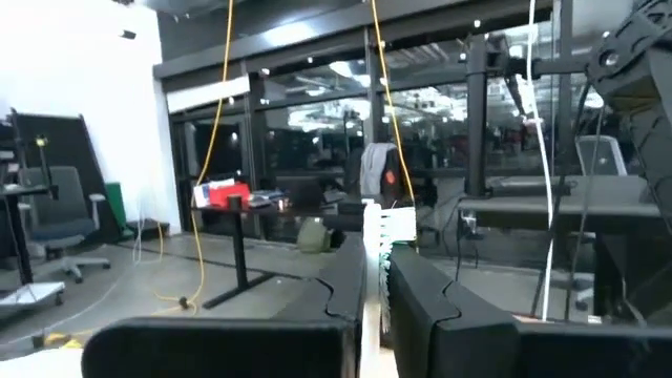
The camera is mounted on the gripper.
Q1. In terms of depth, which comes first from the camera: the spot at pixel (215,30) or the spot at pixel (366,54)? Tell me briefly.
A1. Going with the spot at pixel (366,54).

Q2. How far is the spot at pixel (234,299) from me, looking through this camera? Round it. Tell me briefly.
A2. Around 2.6 meters.

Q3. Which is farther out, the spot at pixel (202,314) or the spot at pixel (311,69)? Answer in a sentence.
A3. The spot at pixel (311,69) is further.

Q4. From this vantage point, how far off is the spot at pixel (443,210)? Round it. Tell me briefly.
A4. Approximately 3.3 meters.

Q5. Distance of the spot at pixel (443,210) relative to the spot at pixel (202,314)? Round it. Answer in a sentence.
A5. The distance is about 2.3 meters.

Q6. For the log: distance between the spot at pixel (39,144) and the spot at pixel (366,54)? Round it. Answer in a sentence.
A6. That's roughly 2.8 meters.

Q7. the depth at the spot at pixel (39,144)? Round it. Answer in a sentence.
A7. It's roughly 2.5 meters from the lens.

